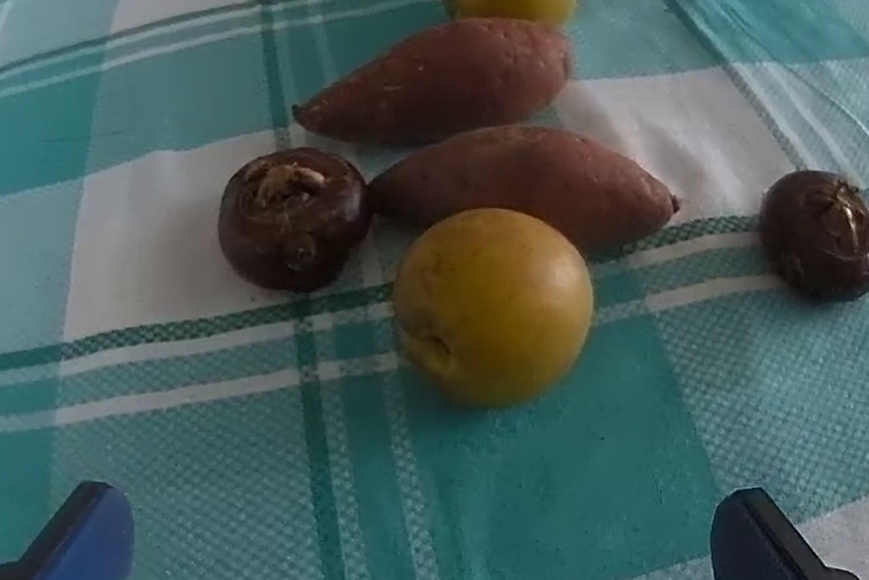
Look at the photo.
If the box drawn around the reddish sweet potato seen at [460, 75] is expanded until it covers the dark fruit seen at [295, 215] too, which vertical edge of the box stays where it was, the left or right one?
Answer: right
Suppose the image is cut in two down the middle and only the right piece is saved. Is the dark fruit seen at [295, 215] in the saved piece?
Answer: no
If y increases upward from the bottom of the image, is the y of the reddish sweet potato minus the y of the dark fruit seen at [295, 215] negative or positive?
Answer: positive
Knock the reddish sweet potato into the dark mushroom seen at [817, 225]: which way does the dark mushroom go on camera, left or right?
Answer: right
